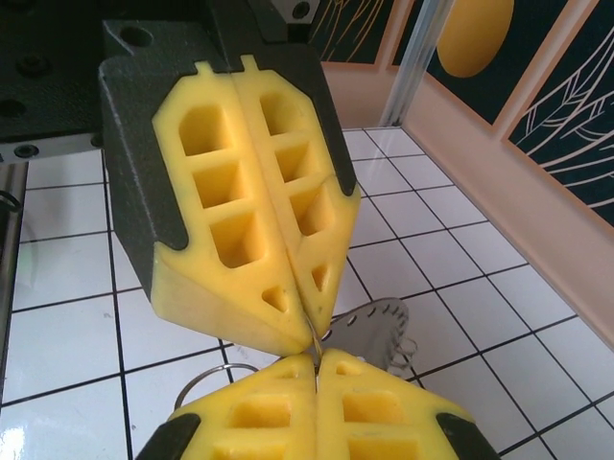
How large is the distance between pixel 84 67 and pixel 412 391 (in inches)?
3.93

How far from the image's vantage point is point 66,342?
0.383 meters

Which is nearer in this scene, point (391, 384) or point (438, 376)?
point (391, 384)

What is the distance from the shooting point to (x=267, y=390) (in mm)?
71

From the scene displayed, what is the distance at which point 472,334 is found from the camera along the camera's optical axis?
19.33 inches

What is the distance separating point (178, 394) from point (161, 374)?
28 millimetres

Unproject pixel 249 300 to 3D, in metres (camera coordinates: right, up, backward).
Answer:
(-0.011, -0.013, -0.076)

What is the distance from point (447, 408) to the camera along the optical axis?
0.210 feet

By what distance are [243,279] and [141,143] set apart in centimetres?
3.2

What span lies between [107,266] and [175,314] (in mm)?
423

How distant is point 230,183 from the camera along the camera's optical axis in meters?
0.083

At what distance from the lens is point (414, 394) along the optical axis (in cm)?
6.9

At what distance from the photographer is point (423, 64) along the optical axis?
80.9 centimetres

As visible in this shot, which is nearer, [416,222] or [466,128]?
[416,222]

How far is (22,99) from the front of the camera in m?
0.087

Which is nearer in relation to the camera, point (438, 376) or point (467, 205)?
point (438, 376)

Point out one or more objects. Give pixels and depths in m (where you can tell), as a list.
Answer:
- keyring [209, 379]
- key [316, 335]: 0.084 m

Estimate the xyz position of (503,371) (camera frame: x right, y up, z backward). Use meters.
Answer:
(0.241, -0.169, -0.461)
